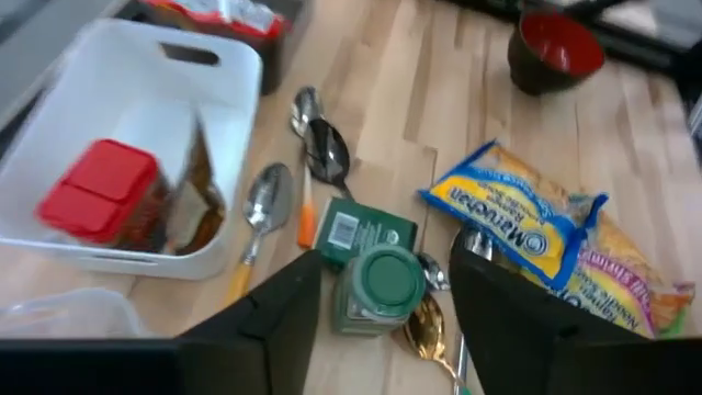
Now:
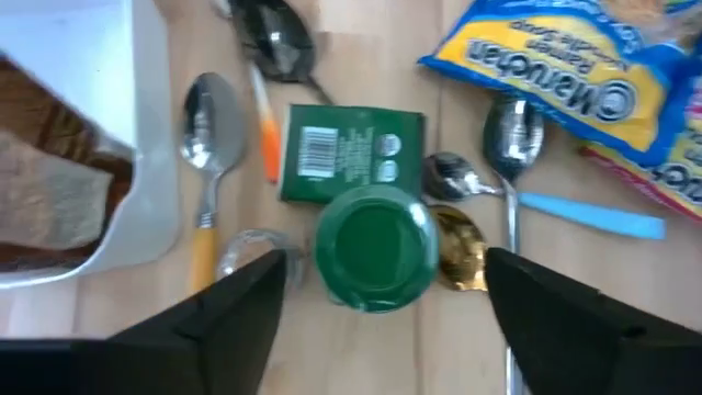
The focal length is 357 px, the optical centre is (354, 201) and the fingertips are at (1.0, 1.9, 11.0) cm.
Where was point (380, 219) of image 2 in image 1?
[392, 261]
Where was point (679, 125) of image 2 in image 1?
[575, 269]
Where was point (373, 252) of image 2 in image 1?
[386, 280]
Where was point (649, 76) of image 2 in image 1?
[555, 232]
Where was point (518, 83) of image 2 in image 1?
[478, 220]
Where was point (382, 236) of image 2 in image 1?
[392, 271]
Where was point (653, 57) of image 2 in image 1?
[557, 222]
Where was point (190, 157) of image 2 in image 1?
[248, 213]
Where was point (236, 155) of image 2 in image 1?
[282, 220]
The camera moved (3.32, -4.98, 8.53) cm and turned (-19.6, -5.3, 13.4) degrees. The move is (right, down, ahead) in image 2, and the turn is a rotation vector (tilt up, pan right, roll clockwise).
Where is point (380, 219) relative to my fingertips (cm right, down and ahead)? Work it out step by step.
In image 1: (392, 261)
Lens distortion: small
With the camera's turn undone = (392, 261) rotated by (19.6, 5.3, -13.4) degrees = (425, 124)
Disparity in y = 124 - 219 = -95 px
Pixels from centre = 124 - 201 = -77 px
Depth = (focal length · move down - pixels from centre · move ahead) / disparity = (357 · (-4.98) - (-77) · 8.53) / (-95) = (-1777.86 - (-656.81)) / (-95) = -1121.05 / (-95) = 11.8 cm
Right of the camera = (x - centre x) · depth / focal length = (380 - 354) · 11.8 / 357 = 0.9 cm
Down from the camera = (y - centre y) · depth / focal length = (219 - 201) · 11.8 / 357 = 0.6 cm
Offset = (right, down, depth) - fingertips = (0.9, 0.6, 11.8) - (1.0, 1.9, 11.0) = (-0.1, -1.3, 0.8) cm
Between the fingers? maybe
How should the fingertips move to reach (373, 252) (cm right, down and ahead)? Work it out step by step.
In image 1: (386, 280)
Lens distortion: small
With the camera's turn undone = (386, 280) rotated by (19.6, 5.3, -13.4) degrees = (422, 144)
Disparity in y = 144 - 252 = -108 px
Pixels from centre = 144 - 201 = -57 px
Depth = (focal length · move down - pixels from centre · move ahead) / disparity = (357 · (-4.98) - (-57) · 8.53) / (-108) = (-1777.86 - (-486.21)) / (-108) = -1291.65 / (-108) = 12.0 cm
Right of the camera = (x - centre x) · depth / focal length = (373 - 354) · 12.0 / 357 = 0.6 cm
Down from the camera = (y - centre y) · depth / focal length = (252 - 201) · 12.0 / 357 = 1.7 cm
Offset = (right, down, depth) - fingertips = (0.6, 1.7, 12.0) - (1.0, 1.9, 11.0) = (-0.4, -0.2, 1.0) cm
Between the fingers? maybe
